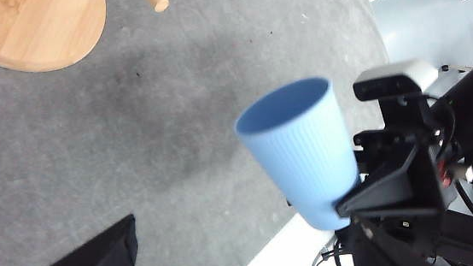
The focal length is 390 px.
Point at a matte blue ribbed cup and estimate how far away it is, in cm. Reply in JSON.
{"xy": [294, 131], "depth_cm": 23.0}
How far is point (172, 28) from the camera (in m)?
0.46
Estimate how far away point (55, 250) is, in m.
0.33
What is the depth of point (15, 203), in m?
0.31
